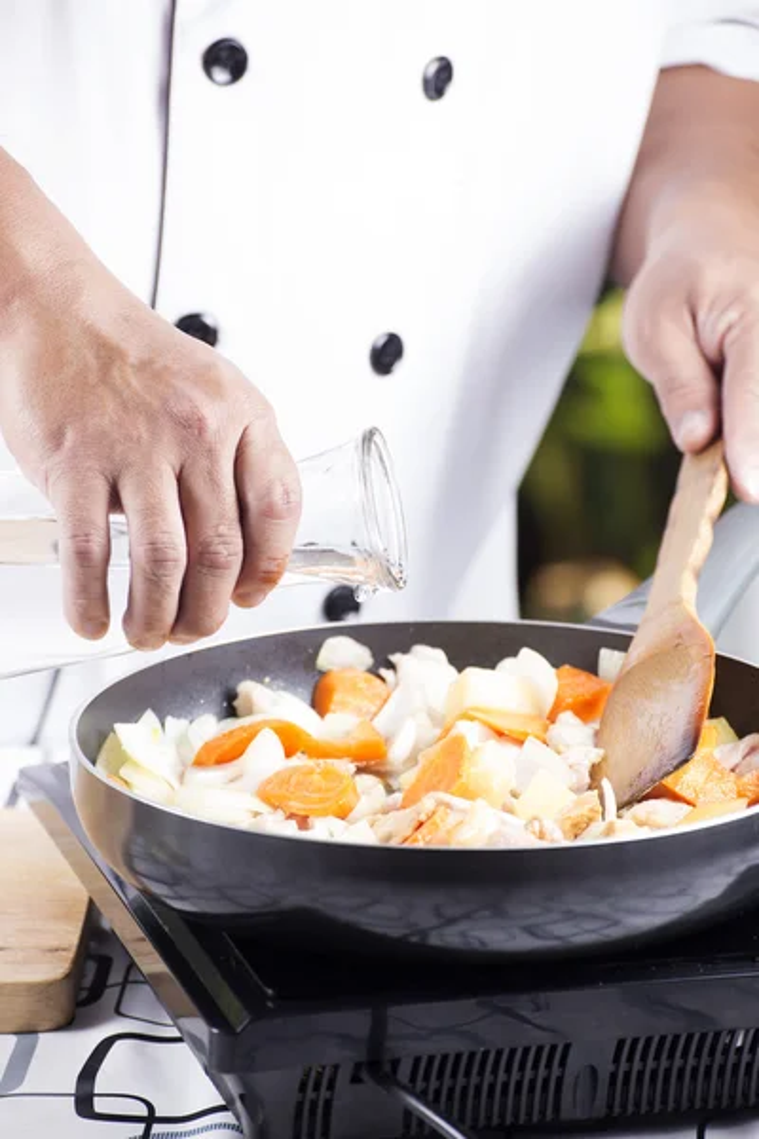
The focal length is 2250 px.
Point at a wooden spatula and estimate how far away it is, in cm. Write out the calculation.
Position in the image: (666, 648)
Opposite edges: (632, 800), (716, 443)
Span in pixels = √((716 - 632)² + (800 - 443)²) = 367 px
Real span ≈ 16.5 cm
Depth = focal length × real span / span in pixels = 2250 × 16.5 / 367 = 101.2 cm
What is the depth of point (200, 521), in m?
0.86
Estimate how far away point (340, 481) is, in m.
0.93
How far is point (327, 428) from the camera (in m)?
1.31
